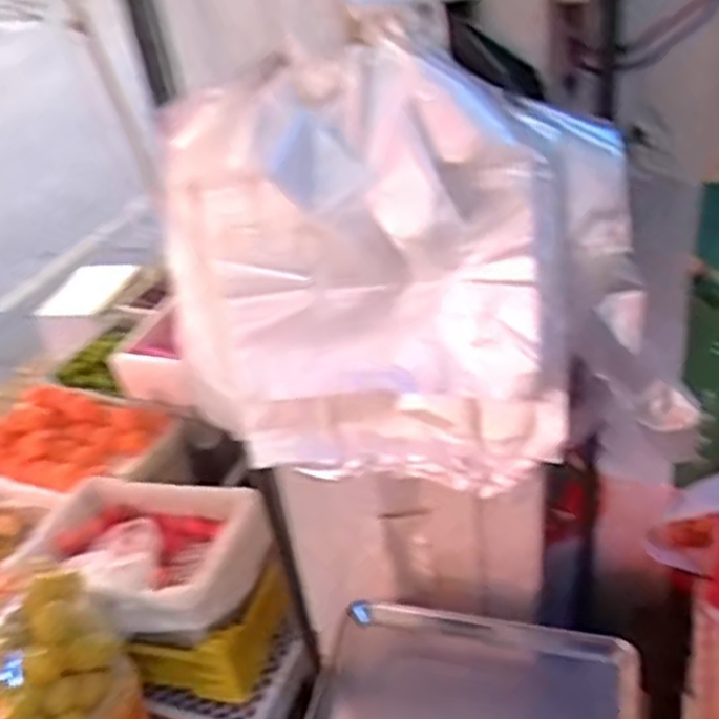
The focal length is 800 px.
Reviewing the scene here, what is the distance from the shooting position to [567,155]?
60.4 cm

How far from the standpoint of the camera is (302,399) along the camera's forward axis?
2.350ft

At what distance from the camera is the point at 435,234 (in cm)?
60.7

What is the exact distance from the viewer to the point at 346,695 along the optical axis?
102.1 centimetres

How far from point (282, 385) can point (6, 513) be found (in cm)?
123.8

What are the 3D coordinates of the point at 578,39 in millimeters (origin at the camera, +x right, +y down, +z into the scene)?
(193, -282, 696)

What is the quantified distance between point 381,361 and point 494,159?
0.200 metres

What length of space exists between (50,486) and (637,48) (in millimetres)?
1422

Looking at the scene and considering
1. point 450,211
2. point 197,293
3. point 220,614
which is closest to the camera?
point 450,211

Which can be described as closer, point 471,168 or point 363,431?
point 471,168

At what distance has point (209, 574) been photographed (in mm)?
1247

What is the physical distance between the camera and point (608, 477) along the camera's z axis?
94.4 centimetres

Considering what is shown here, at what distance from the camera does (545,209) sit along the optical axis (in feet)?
2.012

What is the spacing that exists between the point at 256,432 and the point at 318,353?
11.2 centimetres

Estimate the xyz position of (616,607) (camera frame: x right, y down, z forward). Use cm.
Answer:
(32.4, 31.2, 99.2)

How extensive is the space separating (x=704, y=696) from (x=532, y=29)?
0.644 metres

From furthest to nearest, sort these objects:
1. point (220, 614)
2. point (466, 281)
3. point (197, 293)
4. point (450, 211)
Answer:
point (220, 614)
point (197, 293)
point (466, 281)
point (450, 211)

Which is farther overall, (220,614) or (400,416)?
(220,614)

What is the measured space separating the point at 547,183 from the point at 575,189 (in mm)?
25

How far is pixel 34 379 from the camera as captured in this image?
102.12 inches

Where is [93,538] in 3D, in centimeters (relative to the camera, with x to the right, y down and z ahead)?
(-47.2, 32.0, 144.2)

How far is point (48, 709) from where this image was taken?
1.061m

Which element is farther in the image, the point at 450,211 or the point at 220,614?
the point at 220,614
